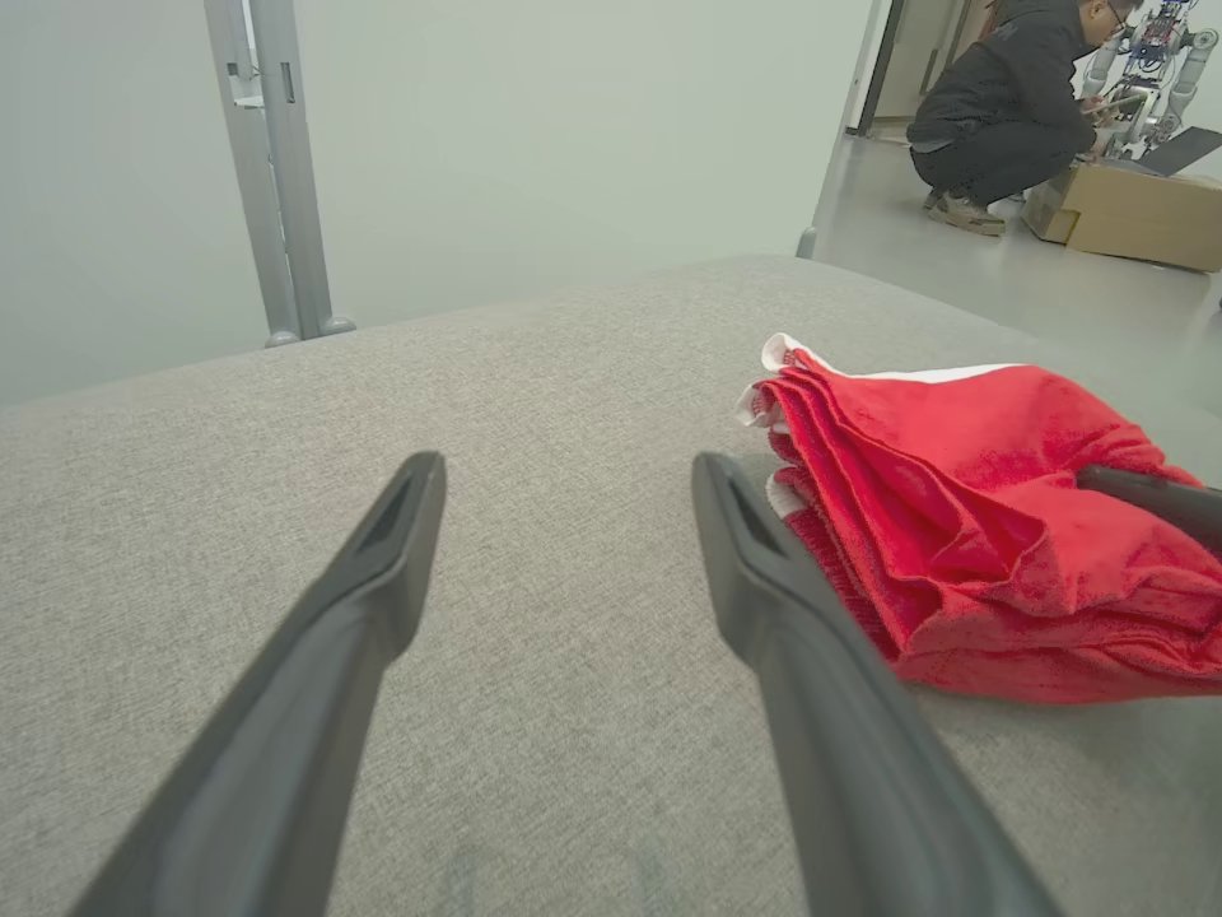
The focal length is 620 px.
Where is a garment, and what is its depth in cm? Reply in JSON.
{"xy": [1008, 536], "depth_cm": 20.2}
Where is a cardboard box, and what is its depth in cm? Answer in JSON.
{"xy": [1147, 212], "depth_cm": 239.0}
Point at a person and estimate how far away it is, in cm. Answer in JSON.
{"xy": [1008, 102], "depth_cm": 226.4}
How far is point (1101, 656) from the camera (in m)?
0.196
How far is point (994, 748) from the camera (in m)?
0.203
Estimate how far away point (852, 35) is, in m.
1.042
